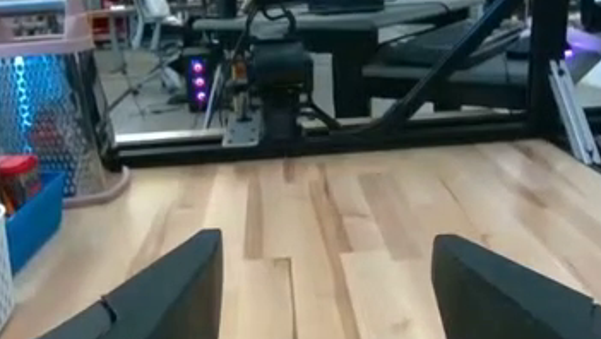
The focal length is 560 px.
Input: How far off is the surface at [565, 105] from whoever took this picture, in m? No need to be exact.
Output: Around 0.65 m
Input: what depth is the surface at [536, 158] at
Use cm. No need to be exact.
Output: Around 55 cm
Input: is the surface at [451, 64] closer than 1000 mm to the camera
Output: Yep
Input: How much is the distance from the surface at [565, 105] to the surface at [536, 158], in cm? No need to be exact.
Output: Around 14 cm
